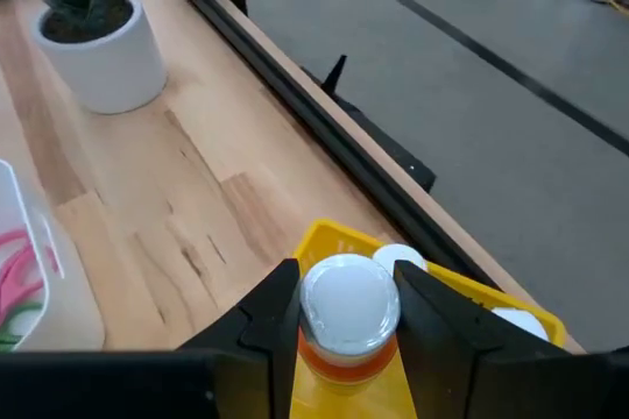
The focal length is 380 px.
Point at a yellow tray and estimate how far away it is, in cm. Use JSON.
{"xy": [382, 400], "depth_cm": 23.7}
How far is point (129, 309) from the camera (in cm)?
27.1
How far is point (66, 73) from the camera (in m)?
0.341
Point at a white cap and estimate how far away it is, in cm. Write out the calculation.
Pixel: (348, 289)
Endpoints: (350, 254), (350, 355)
Span in the image = 355 − 254 = 101 px
True span ≈ 2.5 cm
Depth = focal length × true span ÷ span in the image = 380 × 2.5 ÷ 101 = 9.4 cm
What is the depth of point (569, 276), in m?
1.171
